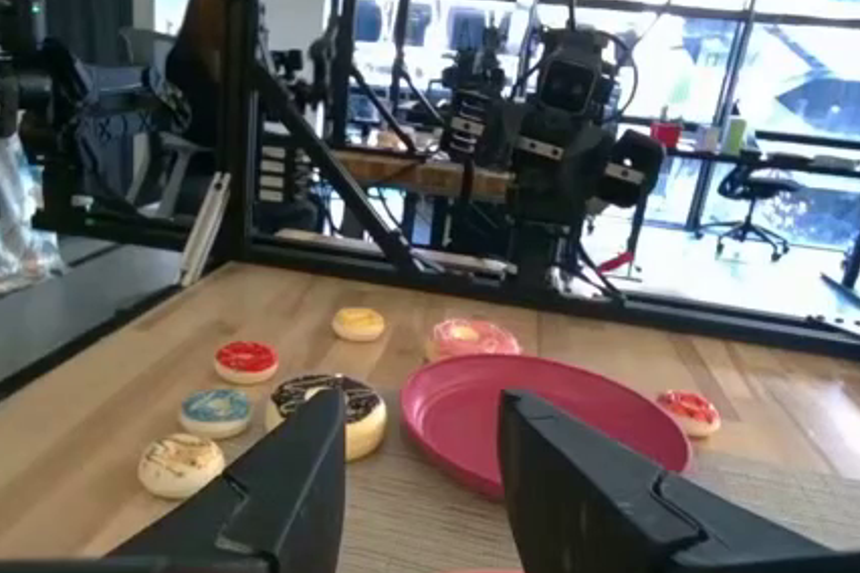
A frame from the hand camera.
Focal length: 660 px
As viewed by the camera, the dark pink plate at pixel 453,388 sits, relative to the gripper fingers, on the right.
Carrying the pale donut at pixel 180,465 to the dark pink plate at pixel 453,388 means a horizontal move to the right in the frame.
